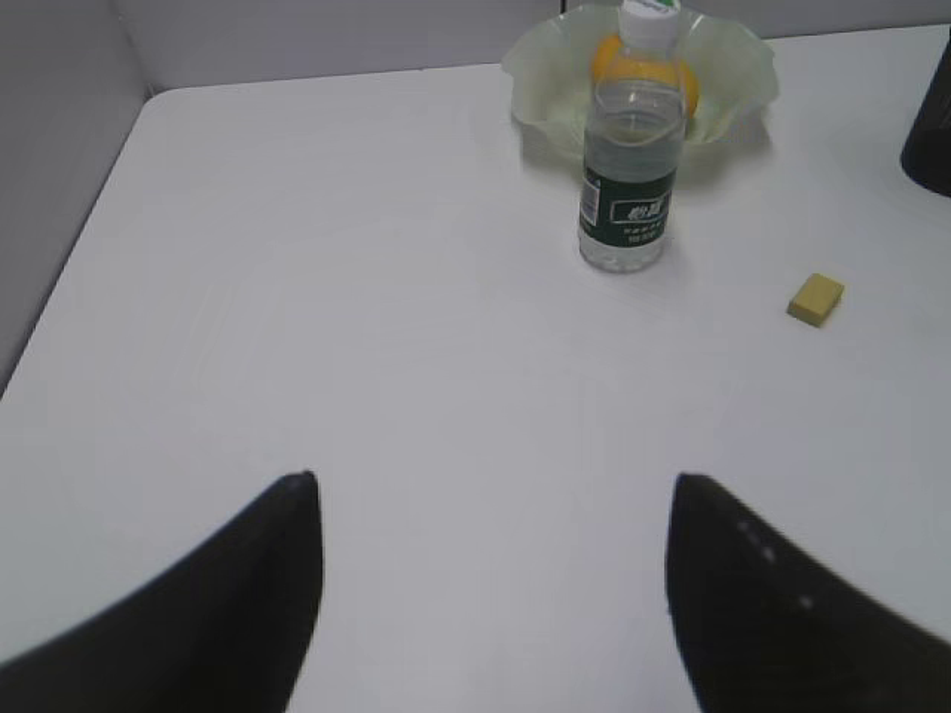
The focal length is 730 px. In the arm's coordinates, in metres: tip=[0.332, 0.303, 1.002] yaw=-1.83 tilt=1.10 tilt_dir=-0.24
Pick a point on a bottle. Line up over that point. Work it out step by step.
Bottle: at (632, 150)
Where the gripper would land: below the image
Offset right in the image ≈ 0.082 m
Offset up in the image ≈ 0.306 m
Image right, in the arm's axes = (cos(yaw), sin(yaw)) = (cos(-1.83), sin(-1.83)) = (-0.256, -0.967)
Image up, in the arm's axes = (-sin(yaw), cos(yaw)) = (0.967, -0.256)
Move = offset right × image right + offset up × image up = 0.082 × (-0.256, -0.967) + 0.306 × (0.967, -0.256) = (0.275, -0.158) m
Goal = tip + move = (0.332, 0.303) + (0.275, -0.158) = (0.607, 0.145) m
Length of the move = √(0.275² + (-0.158)²) = 0.317 m
Lined up before moving (within 0.02 m)? 0.317 ≥ 0.02, so no
